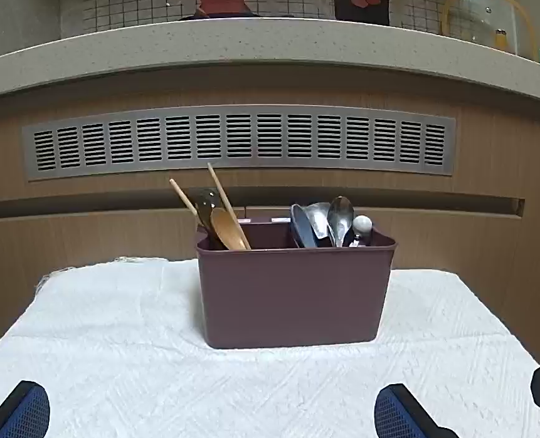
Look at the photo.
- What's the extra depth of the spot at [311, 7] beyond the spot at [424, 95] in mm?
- 471 mm
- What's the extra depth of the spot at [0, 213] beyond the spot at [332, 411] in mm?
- 203 mm
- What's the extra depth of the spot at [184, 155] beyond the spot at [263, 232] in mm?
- 69 mm
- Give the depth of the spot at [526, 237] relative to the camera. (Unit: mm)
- 539 mm
